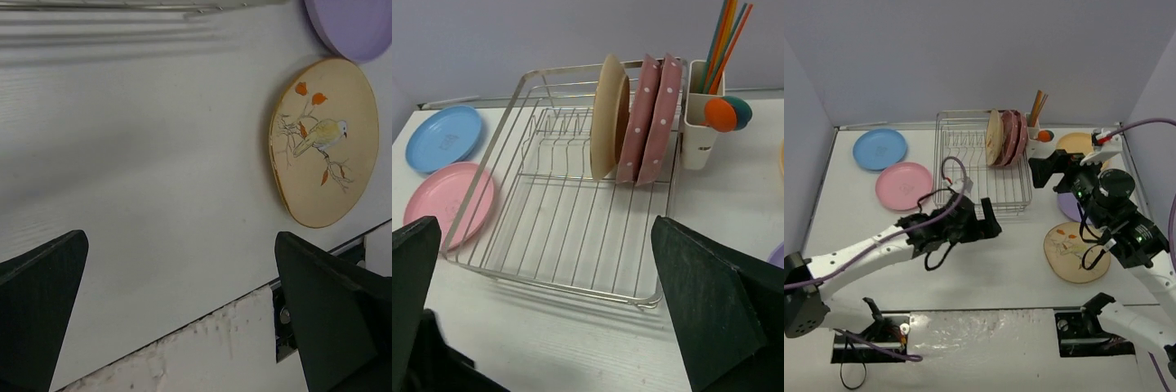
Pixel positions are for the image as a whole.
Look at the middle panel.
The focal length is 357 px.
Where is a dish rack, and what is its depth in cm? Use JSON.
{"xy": [556, 221], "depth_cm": 59.9}
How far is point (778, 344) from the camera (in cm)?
6.6
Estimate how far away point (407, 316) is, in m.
0.12
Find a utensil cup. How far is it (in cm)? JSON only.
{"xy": [697, 139], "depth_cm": 45.7}
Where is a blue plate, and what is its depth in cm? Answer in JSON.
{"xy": [445, 137], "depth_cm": 84.5}
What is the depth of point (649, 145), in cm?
43.8
